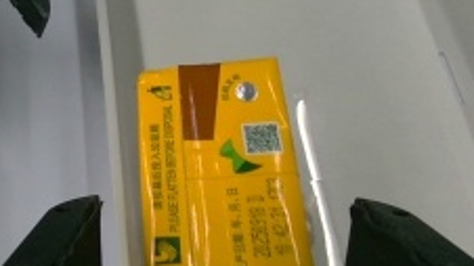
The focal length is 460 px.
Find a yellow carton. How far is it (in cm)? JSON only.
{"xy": [225, 220], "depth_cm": 11.3}
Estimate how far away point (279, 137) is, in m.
0.12
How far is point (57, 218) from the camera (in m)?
0.09
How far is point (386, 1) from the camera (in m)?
0.28
